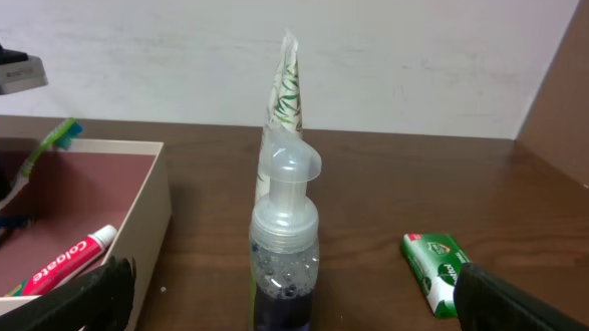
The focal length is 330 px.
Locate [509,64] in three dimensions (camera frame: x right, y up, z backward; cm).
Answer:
(38.8, 18.2, -58.7)

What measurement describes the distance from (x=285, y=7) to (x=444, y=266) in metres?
0.430

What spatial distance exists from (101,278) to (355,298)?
261 millimetres

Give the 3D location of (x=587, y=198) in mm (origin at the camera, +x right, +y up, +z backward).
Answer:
(450, -50, -496)

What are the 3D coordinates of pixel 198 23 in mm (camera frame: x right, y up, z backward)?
(-152, 225, -514)

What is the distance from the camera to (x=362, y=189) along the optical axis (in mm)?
464

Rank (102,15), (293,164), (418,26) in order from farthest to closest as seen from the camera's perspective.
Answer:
(418,26) → (102,15) → (293,164)

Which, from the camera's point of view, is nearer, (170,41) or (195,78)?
(170,41)

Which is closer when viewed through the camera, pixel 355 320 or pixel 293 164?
pixel 293 164

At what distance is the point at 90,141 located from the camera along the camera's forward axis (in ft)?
1.050

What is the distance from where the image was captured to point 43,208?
352 mm

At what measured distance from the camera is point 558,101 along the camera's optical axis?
0.573 metres

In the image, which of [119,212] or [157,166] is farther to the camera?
[119,212]

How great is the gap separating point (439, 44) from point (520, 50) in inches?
5.92

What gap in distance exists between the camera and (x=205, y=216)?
0.382 meters

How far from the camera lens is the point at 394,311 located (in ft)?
0.958

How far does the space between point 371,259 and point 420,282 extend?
5.4 cm

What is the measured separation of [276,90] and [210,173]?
0.239 m

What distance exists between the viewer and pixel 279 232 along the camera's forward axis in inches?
7.23

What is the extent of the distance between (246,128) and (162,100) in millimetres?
155

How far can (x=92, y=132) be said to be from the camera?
538mm

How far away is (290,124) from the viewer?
258mm

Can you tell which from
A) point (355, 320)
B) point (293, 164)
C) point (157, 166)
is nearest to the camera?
point (293, 164)
